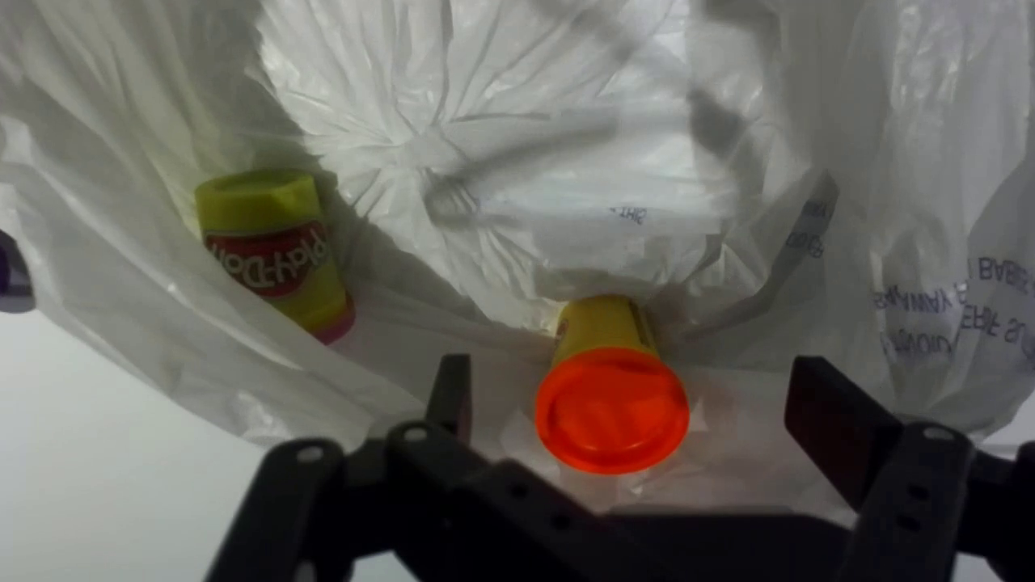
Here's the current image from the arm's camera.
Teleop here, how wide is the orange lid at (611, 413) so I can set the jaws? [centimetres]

About 5.1 cm.

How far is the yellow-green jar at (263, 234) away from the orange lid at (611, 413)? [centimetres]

About 12.7 cm.

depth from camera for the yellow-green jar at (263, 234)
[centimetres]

About 18.9 cm.

